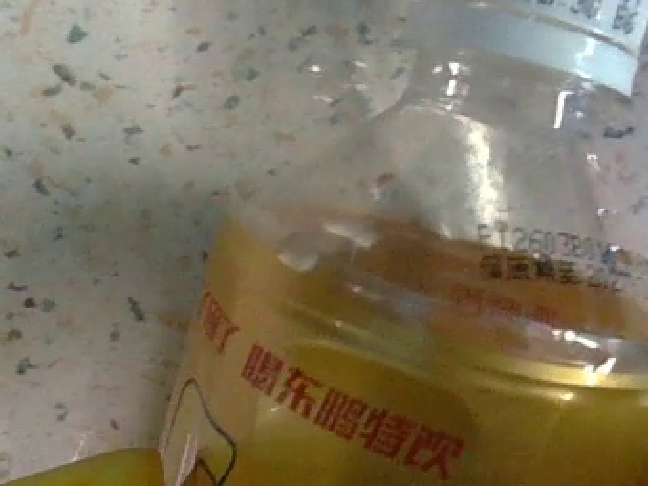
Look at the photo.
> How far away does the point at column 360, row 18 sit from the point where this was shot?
Around 11.9 cm.
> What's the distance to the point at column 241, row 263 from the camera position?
Around 8.5 cm.
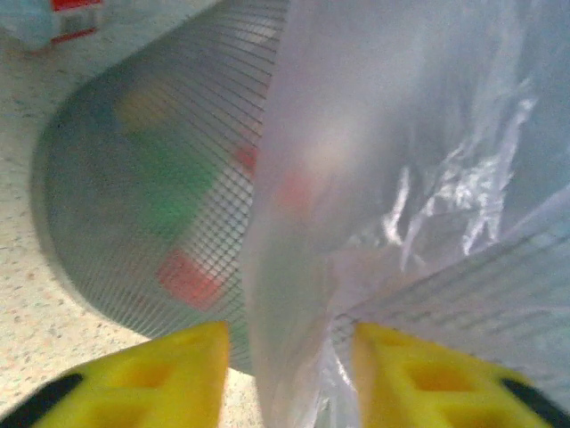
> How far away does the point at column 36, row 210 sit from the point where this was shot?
Around 20.9 cm.
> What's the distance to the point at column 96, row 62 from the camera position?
Around 24.7 cm.
